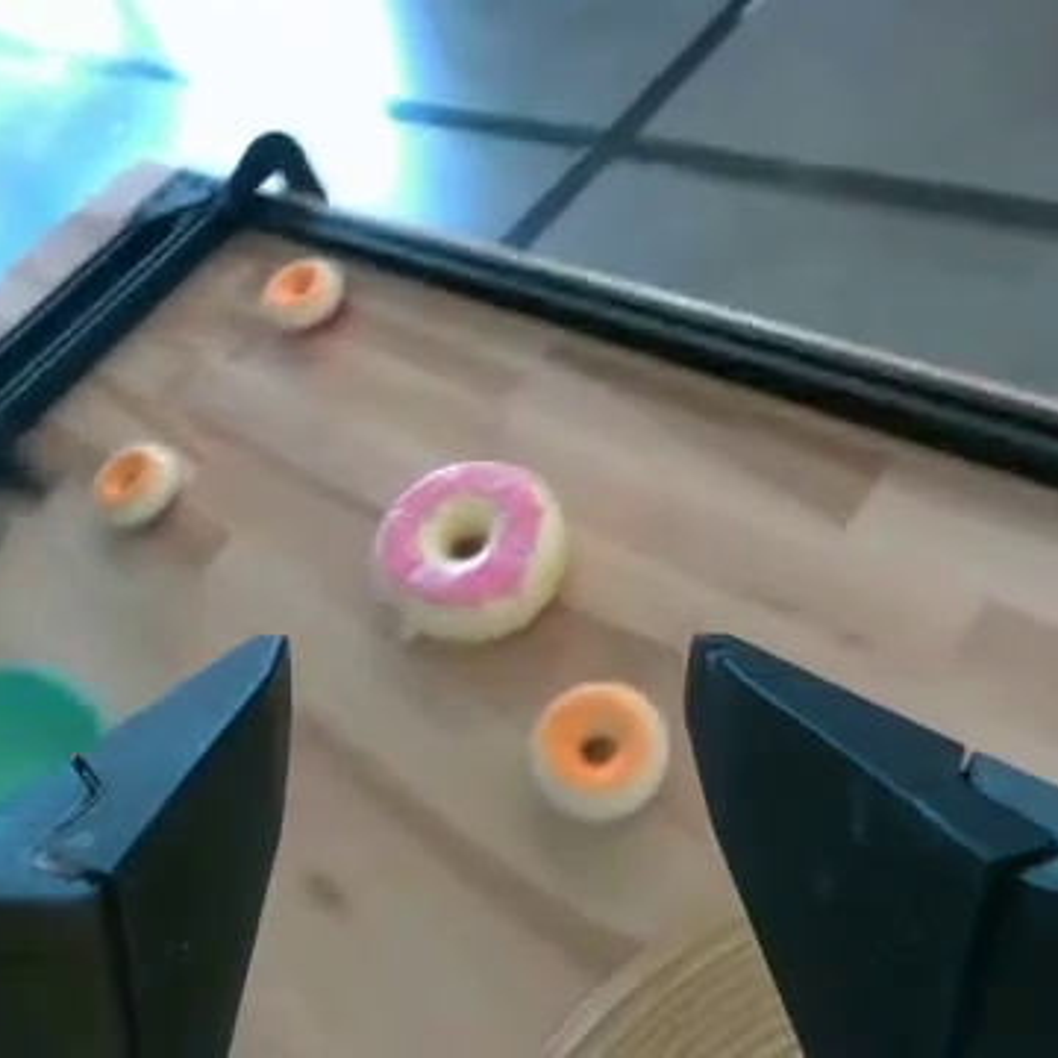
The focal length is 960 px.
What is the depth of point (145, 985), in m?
0.06
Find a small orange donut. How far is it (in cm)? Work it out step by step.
Position in the image: (139, 480)
Opposite edges: (105, 516), (171, 450)
Apparent span = √((171 - 105)² + (516 - 450)²) = 93 px
Physical span ≈ 4.9 cm
Distance = focal length × physical span / apparent span = 960 × 4.9 / 93 = 50.6 cm
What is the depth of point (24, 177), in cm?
299.2
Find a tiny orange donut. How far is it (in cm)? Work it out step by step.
Position in the image: (603, 739)
Opposite edges: (601, 683), (601, 821)
Apparent span = 821 - 683 = 138 px
Physical span ≈ 4.8 cm
Distance = focal length × physical span / apparent span = 960 × 4.8 / 138 = 33.4 cm
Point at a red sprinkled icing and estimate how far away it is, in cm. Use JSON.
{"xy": [471, 583], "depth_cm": 37.9}
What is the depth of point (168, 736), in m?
0.08
